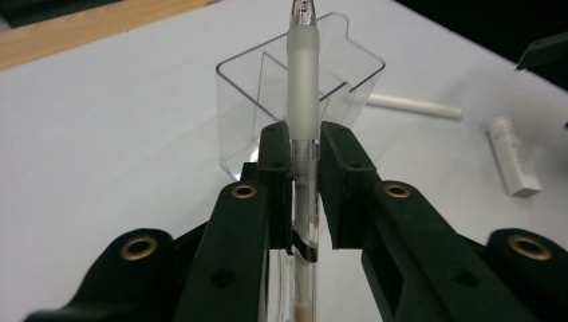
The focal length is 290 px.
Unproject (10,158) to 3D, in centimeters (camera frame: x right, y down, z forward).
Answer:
(-22.0, -0.2, 23.2)

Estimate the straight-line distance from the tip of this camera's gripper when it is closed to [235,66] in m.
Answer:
0.109

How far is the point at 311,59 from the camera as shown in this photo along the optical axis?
9.5 cm

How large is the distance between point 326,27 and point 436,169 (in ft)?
0.578

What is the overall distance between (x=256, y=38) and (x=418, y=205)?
0.357 meters

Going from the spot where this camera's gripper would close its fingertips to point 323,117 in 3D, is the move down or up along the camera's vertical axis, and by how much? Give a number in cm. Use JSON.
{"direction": "up", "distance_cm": 3.2}

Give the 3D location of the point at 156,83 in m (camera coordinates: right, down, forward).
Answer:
(-0.134, -0.081, 0.303)

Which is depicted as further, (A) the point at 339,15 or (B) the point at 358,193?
(A) the point at 339,15

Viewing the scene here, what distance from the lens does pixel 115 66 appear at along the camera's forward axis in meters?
0.308

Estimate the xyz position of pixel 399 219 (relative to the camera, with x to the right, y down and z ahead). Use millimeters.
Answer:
(26, 13, 65)

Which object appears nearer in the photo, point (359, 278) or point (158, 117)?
point (359, 278)

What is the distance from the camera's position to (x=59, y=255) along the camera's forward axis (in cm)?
19.7

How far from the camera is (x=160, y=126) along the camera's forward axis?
27.2 cm

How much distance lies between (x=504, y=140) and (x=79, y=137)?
416 mm

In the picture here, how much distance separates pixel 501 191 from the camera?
0.289m

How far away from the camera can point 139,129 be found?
0.267 m

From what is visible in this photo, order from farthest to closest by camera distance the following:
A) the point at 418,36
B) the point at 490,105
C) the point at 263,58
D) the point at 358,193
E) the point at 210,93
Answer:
1. the point at 418,36
2. the point at 490,105
3. the point at 210,93
4. the point at 263,58
5. the point at 358,193

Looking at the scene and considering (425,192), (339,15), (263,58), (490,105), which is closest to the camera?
(263,58)

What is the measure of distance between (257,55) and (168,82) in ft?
0.492

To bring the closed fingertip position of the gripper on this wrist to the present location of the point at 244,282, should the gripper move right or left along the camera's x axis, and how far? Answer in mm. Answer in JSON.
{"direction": "left", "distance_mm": 17}

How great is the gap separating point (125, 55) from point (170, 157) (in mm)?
152

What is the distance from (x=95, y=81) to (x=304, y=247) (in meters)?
0.301

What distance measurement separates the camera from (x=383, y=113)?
1.084ft

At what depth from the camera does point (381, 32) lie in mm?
434

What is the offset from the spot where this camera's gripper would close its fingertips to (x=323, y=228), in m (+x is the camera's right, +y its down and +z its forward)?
(0.022, 0.053, 0.126)

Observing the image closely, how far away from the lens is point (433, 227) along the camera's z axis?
63 mm

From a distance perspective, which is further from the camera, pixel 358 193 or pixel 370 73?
pixel 370 73
